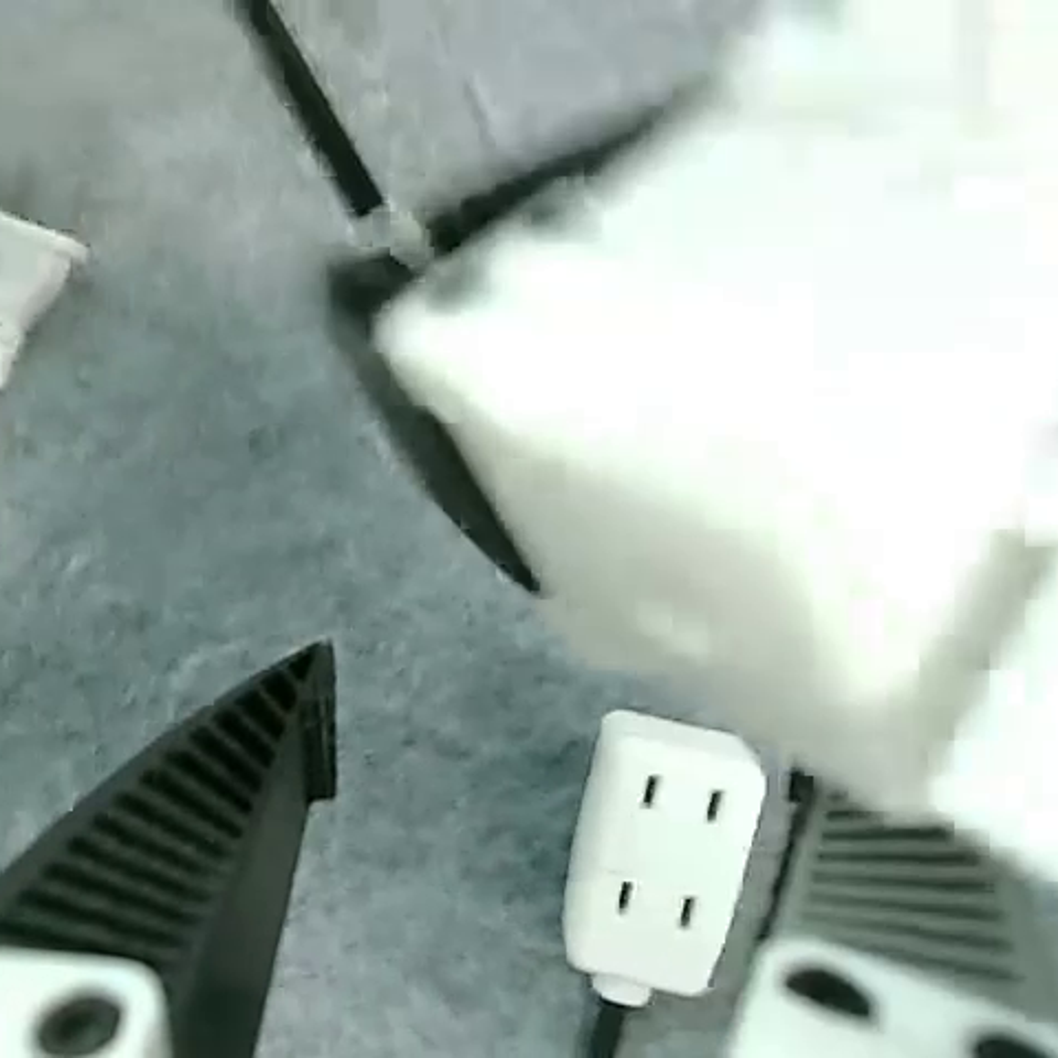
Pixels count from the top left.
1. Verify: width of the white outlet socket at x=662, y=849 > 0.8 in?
yes
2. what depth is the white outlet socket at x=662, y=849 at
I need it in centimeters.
18.3 cm
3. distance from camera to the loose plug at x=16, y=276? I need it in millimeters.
221 mm
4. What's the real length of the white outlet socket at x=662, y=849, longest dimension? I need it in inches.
2.1 in
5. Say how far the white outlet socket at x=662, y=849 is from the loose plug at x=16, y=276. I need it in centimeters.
18.0 cm
